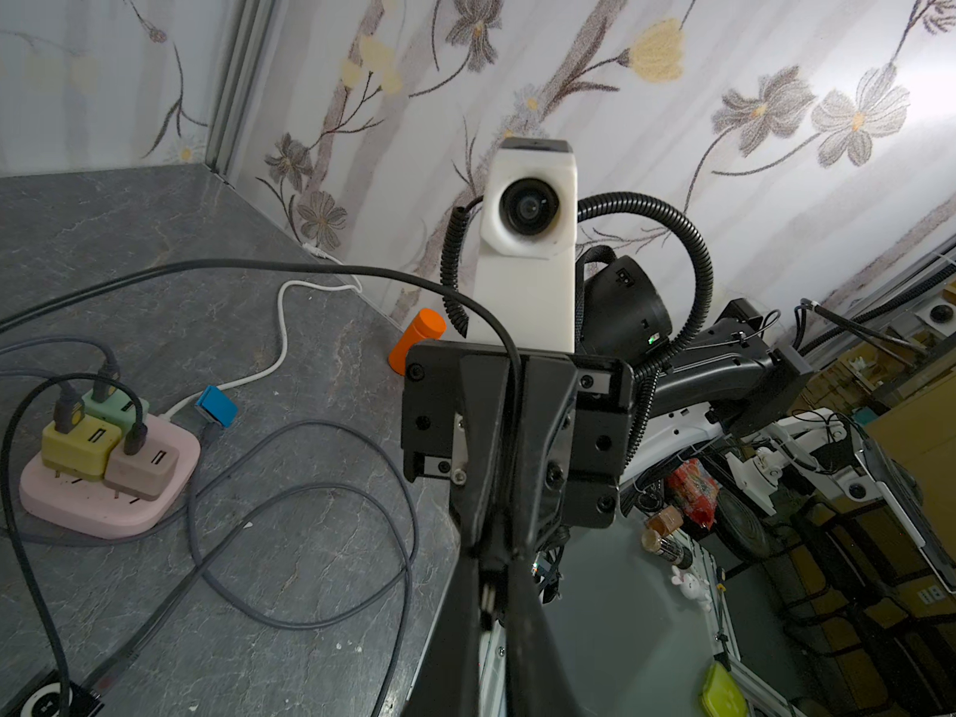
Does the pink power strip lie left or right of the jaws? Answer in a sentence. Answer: Pretty sure it's left.
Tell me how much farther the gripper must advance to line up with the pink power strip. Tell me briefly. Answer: About 169 millimeters.
